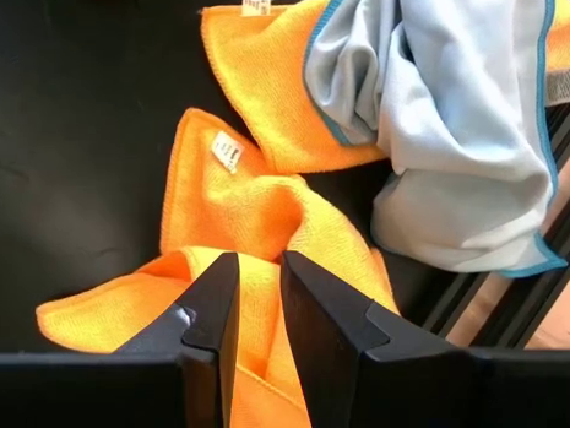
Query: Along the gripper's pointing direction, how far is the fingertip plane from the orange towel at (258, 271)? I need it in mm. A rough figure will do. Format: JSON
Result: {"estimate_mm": 101}
